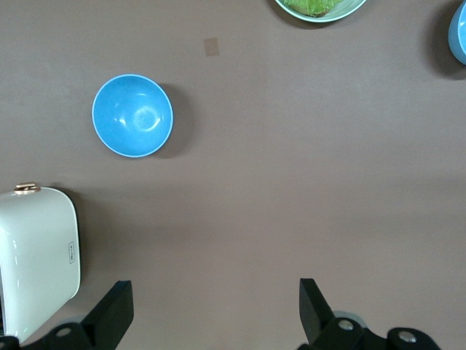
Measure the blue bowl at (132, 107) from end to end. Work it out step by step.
Real span ≈ 13.6 cm
Opposite edges: (132, 74), (132, 157)
Span in the image = 157 − 74 = 83 px
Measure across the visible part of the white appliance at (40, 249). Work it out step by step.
Real span ≈ 23.6 cm
Opposite edges: (40, 187), (40, 326)
Span in the image = 326 − 187 = 139 px
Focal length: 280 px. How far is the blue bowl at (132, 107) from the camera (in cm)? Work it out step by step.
Distance = focal length × real span ÷ span in the image = 280 × 13.6 ÷ 83 = 45.9 cm
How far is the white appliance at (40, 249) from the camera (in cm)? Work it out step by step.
Distance = focal length × real span ÷ span in the image = 280 × 23.6 ÷ 139 = 47.5 cm
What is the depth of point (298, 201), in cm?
54.2
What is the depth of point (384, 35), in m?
0.49
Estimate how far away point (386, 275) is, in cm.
56.5
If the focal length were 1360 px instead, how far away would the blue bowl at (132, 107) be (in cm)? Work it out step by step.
Distance = focal length × real span ÷ span in the image = 1360 × 13.6 ÷ 83 = 222.8 cm
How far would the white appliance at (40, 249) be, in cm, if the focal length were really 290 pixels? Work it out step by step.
Distance = focal length × real span ÷ span in the image = 290 × 23.6 ÷ 139 = 49.2 cm
